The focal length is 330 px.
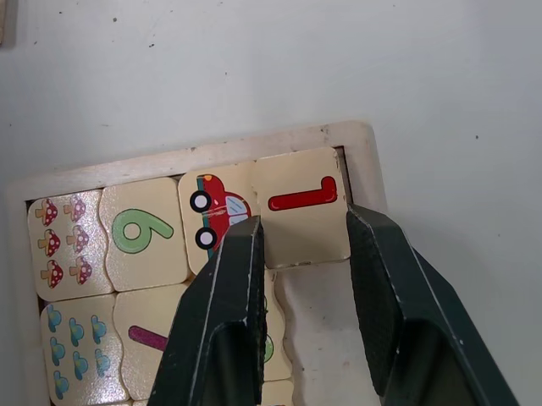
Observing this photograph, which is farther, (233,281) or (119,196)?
(119,196)

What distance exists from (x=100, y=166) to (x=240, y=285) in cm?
7.9

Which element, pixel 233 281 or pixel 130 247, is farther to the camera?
pixel 130 247

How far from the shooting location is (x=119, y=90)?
0.118m

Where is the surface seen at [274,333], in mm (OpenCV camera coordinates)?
(2, 43, 108)

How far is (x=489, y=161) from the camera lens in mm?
107

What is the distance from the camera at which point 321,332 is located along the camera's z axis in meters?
0.108

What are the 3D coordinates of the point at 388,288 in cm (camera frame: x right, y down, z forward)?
(2.3, 1.7, 6.5)

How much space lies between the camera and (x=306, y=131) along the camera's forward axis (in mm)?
112

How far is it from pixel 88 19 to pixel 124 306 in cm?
10.4

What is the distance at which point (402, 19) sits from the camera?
11.1cm

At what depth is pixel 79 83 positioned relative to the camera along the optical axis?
0.120 meters

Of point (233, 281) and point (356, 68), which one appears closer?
point (233, 281)

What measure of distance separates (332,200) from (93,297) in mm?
87

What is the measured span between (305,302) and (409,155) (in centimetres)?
5.9

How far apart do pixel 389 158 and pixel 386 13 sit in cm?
4.9

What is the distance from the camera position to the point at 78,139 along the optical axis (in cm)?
11.9

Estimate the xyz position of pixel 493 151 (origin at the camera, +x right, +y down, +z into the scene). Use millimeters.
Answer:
(73, -16, 107)

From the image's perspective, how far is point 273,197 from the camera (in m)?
0.100

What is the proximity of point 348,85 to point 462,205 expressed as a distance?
0.055 meters

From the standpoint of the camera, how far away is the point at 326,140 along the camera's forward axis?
11.1 cm
